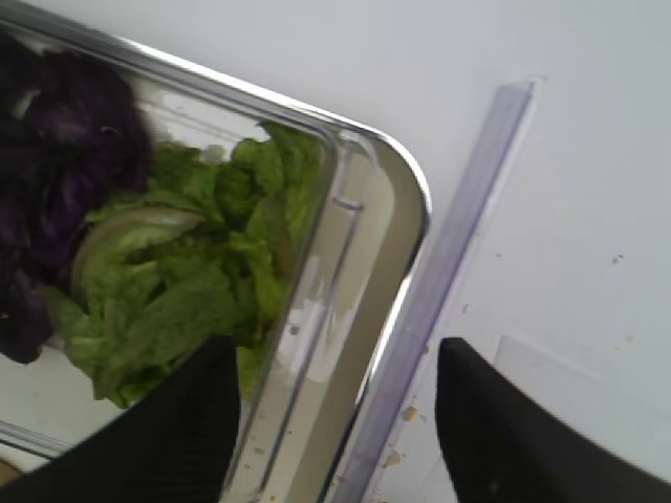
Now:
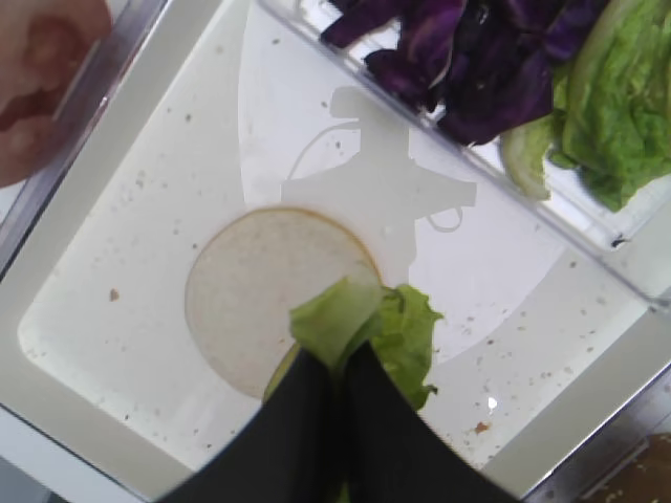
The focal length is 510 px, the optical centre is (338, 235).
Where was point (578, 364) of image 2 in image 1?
out of view
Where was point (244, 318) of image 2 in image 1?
out of view
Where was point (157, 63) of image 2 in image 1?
out of view
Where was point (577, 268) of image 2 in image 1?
hidden
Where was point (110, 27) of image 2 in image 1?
out of view
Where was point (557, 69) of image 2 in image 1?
[64, 275]
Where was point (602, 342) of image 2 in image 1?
[277, 485]
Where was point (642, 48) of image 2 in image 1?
[105, 247]
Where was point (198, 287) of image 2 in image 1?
out of view
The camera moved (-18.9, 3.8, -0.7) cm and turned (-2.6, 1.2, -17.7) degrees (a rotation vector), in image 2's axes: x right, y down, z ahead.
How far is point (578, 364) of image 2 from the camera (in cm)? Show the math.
In image 1: out of view, so can't triangulate
Estimated depth: about 24.9 cm
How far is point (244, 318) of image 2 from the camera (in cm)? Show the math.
In image 1: out of view, so can't triangulate
Estimated depth: about 24.3 cm
